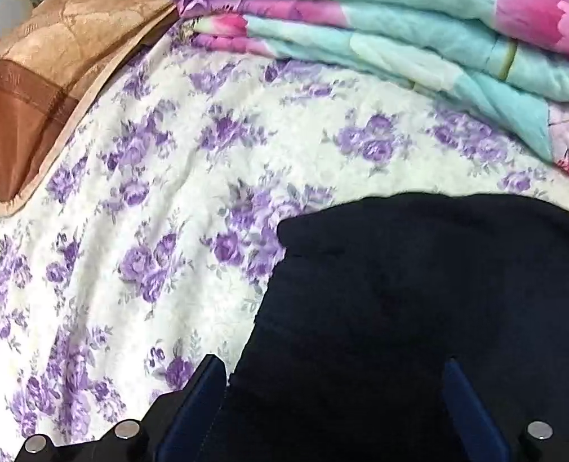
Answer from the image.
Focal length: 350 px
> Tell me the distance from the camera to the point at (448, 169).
19.7 centimetres
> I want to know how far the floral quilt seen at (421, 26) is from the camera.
19.9 centimetres
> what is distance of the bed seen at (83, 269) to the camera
18.0 centimetres
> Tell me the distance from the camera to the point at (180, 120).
23.7 centimetres
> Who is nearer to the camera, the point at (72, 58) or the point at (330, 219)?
the point at (330, 219)
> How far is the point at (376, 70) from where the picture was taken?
23.9 centimetres
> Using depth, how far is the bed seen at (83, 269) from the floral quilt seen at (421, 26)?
26.6 centimetres
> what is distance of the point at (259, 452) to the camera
12.6 centimetres
